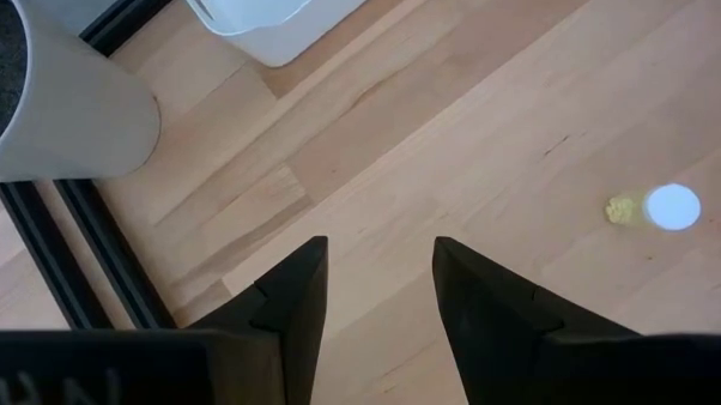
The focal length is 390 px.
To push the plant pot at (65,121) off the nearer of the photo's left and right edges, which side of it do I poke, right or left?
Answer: right
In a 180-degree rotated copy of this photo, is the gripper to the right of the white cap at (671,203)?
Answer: yes
